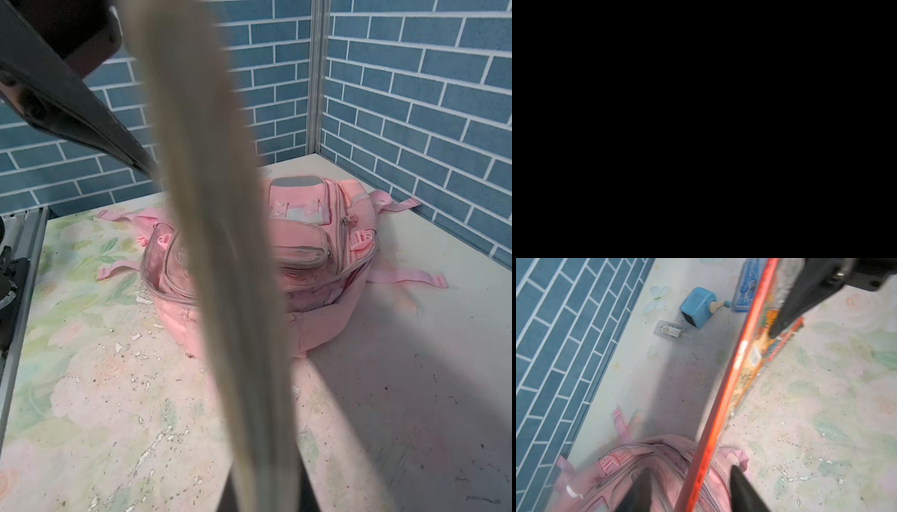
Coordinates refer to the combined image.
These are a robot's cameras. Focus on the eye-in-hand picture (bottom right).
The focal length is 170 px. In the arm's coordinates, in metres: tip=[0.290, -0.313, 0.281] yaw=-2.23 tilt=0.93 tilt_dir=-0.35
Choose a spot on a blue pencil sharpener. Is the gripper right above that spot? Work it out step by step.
Blue pencil sharpener: at (696, 306)
Spot straight below the gripper: (738, 457)
Gap right in the image ≈ -0.055 m
Gap up in the image ≈ 0.321 m
Image right, in the arm's axes = (cos(yaw), sin(yaw)) = (cos(-2.23), sin(-2.23)) = (-0.612, -0.790)
Image up, in the arm's axes = (-sin(yaw), cos(yaw)) = (0.790, -0.612)
Move = gap right · image right + gap up · image up = -0.055 · (-0.612, -0.790) + 0.321 · (0.790, -0.612) = (0.287, -0.153) m
Goal = tip + move = (0.290, -0.313) + (0.287, -0.153) = (0.577, -0.466) m
Distance to move = √(0.287² + (-0.153)²) = 0.325 m
Lined up (within 0.02 m)? 0.325 ≥ 0.02, so no
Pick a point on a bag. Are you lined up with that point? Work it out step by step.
Bag: at (638, 461)
Spot straight below the gripper: (738, 457)
Gap right in the image ≈ -0.201 m
Gap up in the image ≈ -0.007 m
Image right, in the arm's axes = (cos(yaw), sin(yaw)) = (cos(-2.23), sin(-2.23)) = (-0.612, -0.790)
Image up, in the arm's axes = (-sin(yaw), cos(yaw)) = (0.790, -0.612)
Move = gap right · image right + gap up · image up = -0.201 · (-0.612, -0.790) + (-0.007) · (0.790, -0.612) = (0.117, 0.163) m
Goal = tip + move = (0.290, -0.313) + (0.117, 0.163) = (0.407, -0.150) m
Distance to move = √(0.117² + 0.163²) = 0.201 m
Lined up (within 0.02 m)? 0.201 ≥ 0.02, so no
